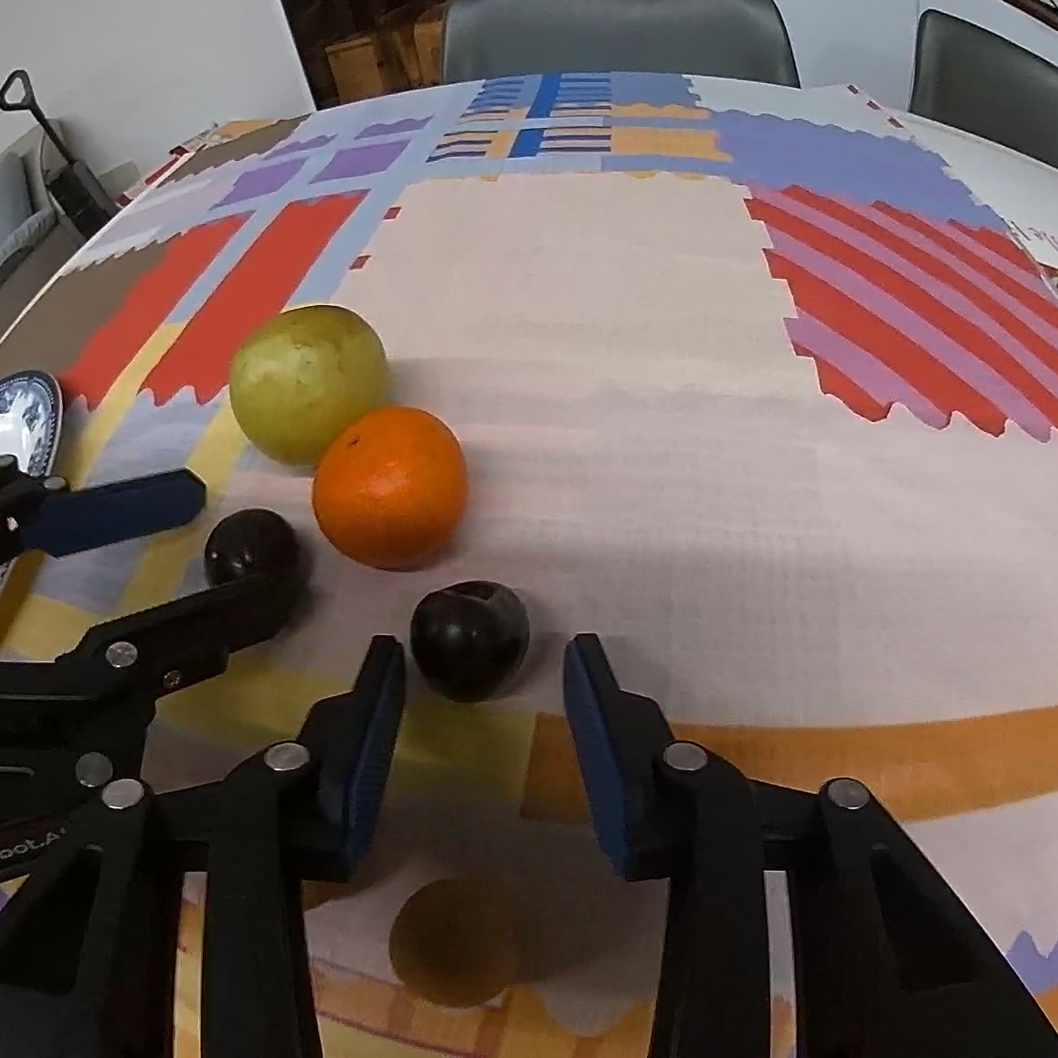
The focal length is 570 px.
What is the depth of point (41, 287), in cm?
140.1
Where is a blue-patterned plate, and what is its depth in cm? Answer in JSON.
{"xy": [15, 420], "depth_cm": 23.2}
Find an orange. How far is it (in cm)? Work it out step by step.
Pixel: (391, 486)
Opposite edges: (327, 537), (457, 440)
Apparent size = √((457 - 327)² + (537 - 440)²) = 162 px
Physical size ≈ 4.0 cm
Distance from the camera = focal length · physical size / apparent size = 570 · 4.0 / 162 = 14.1 cm
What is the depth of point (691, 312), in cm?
19.2
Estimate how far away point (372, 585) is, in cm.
15.1
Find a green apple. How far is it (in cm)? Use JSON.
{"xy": [310, 371], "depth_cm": 14.4}
